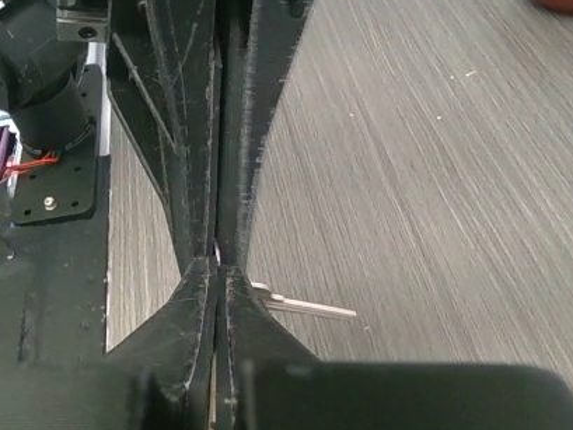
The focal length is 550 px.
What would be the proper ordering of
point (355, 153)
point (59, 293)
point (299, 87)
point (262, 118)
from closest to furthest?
point (262, 118) < point (59, 293) < point (355, 153) < point (299, 87)

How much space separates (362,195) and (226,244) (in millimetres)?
291

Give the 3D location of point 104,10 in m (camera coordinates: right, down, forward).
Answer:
(-0.060, -0.068, 0.175)

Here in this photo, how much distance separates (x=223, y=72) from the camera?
0.463 ft

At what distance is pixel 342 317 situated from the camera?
368 mm

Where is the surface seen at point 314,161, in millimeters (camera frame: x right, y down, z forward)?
(22, -44, 456)

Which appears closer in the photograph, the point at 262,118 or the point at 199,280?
the point at 199,280

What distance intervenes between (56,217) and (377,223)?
0.252 metres

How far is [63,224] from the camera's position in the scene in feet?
1.401

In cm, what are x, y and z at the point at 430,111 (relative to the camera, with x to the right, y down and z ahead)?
(12.2, -8.9, 48.5)

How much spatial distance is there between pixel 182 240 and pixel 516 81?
43.5cm

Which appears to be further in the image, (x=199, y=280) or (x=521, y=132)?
(x=521, y=132)

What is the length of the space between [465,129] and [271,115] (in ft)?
1.181

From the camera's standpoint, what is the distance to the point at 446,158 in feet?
1.479

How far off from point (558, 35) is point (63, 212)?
47.7 cm

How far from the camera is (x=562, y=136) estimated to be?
45.9cm

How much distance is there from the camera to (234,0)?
5.30 inches

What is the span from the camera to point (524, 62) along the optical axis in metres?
0.517

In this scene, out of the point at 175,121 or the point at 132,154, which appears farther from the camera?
the point at 132,154

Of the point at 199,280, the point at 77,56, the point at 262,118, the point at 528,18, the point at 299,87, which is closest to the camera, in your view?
the point at 199,280

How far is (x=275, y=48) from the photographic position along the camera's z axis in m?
0.139

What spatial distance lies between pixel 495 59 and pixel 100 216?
0.381 metres

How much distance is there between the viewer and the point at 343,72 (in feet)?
1.719
